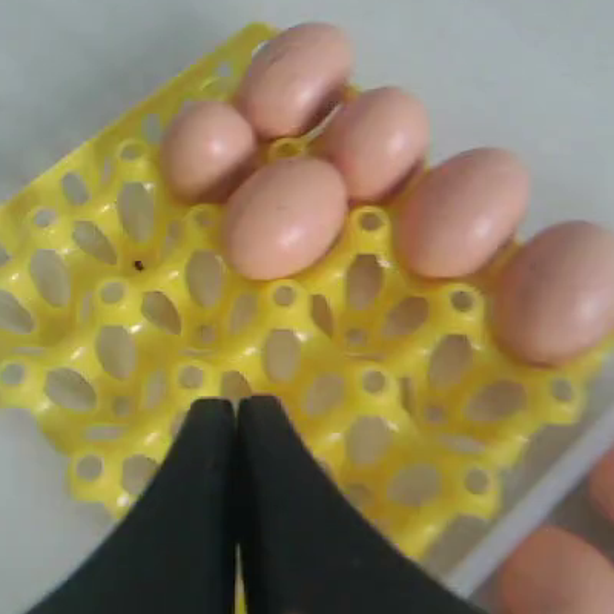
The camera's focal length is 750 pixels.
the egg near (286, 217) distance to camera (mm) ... 278
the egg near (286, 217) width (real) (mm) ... 51
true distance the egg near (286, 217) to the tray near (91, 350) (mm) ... 90
